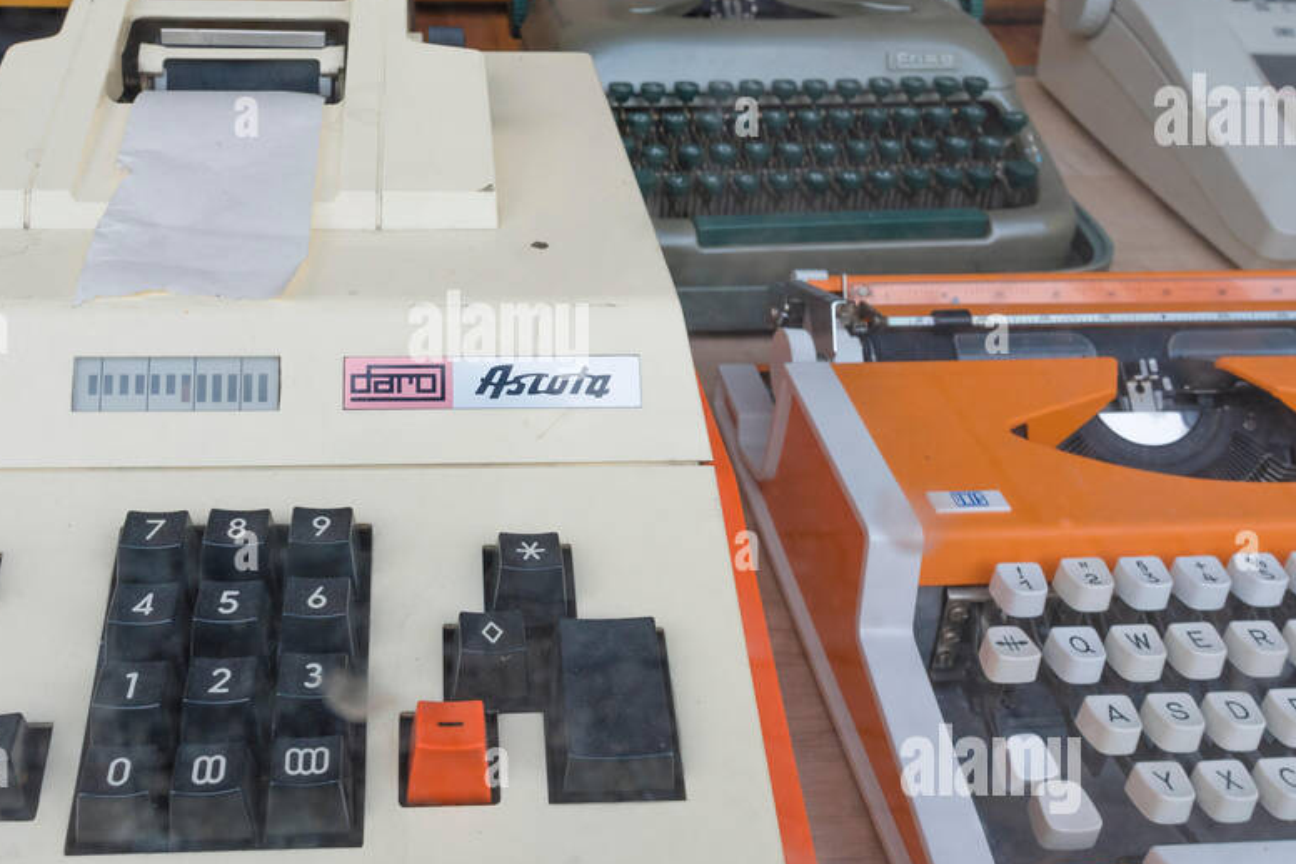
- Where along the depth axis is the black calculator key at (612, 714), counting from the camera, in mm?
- About 319 mm from the camera.
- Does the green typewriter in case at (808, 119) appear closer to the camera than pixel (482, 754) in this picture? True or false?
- False
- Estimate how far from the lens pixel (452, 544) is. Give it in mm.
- The camera is 351 mm from pixel (452, 544).
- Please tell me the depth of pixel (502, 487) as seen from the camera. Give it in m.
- It's 0.361 m away.
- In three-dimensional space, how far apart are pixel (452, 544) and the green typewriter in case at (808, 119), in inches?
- I'd say 14.1 in.
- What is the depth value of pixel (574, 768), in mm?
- It's 314 mm away.
